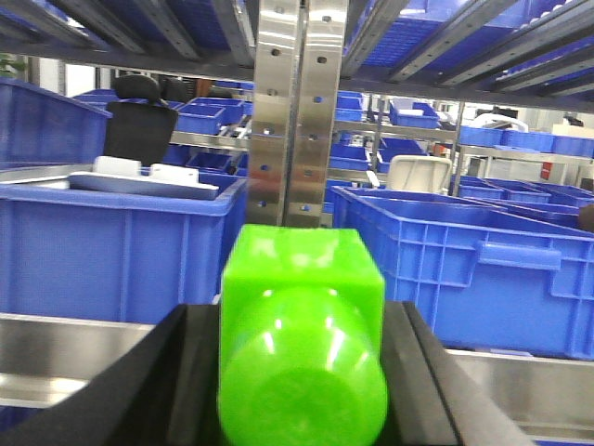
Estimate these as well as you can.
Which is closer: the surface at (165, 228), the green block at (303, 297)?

green block at (303, 297)

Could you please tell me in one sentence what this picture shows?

A bright green object is at the bottom centre between dark gripper fingers, in front of metal shelving that holds blue plastic bins.

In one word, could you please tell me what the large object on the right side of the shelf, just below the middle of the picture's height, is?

Bin

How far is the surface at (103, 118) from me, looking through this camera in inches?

42.3

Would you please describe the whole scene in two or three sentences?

Metal shelving with upright posts holds several blue plastic bins, some with dark or pale items sticking out of the top. In the foreground, a bright green object with a rounded lower front sits between dark, blurry gripper fingers. More shelves and blue bins can be seen in the background.

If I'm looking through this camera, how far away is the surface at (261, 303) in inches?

3.3

